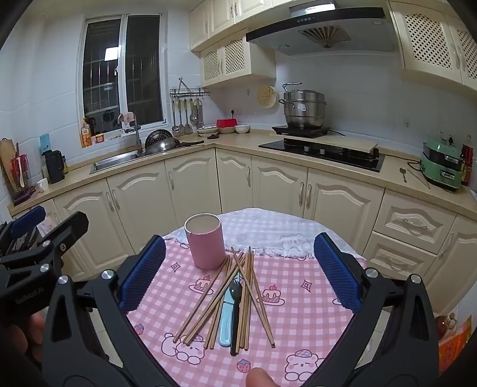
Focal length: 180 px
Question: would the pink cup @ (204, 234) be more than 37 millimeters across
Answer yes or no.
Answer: Yes.

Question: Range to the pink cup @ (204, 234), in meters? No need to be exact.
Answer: 0.35 meters.

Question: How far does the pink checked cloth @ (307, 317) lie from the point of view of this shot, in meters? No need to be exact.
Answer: 0.25 meters.

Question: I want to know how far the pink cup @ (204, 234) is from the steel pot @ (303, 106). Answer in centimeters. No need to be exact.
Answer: 98 centimeters.

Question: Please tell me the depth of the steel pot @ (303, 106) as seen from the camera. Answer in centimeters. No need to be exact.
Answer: 100 centimeters.

